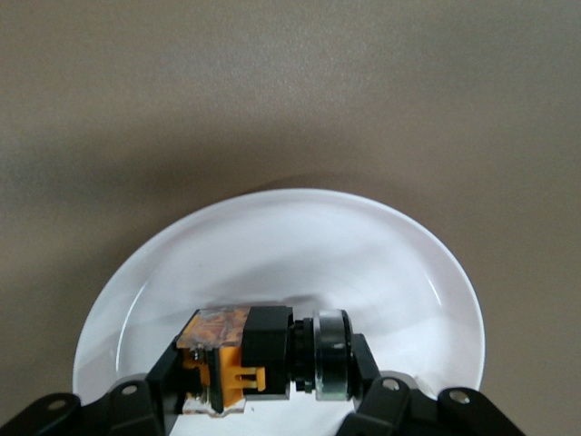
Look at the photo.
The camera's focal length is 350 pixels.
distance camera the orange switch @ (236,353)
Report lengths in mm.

126

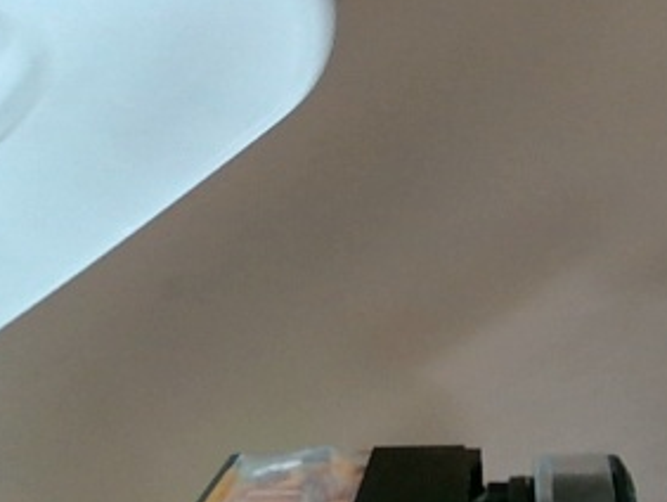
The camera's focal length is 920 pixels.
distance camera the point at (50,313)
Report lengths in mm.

703

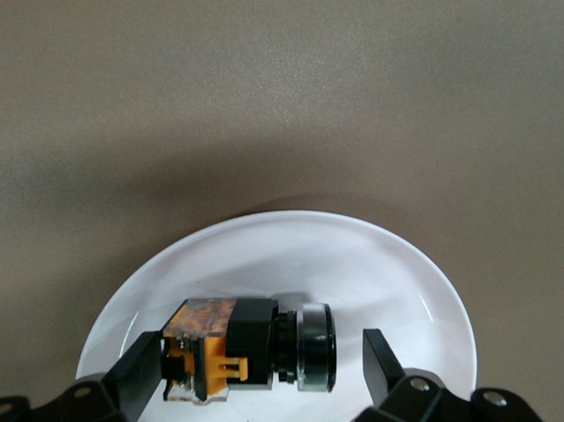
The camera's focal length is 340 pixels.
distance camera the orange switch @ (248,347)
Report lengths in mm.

128

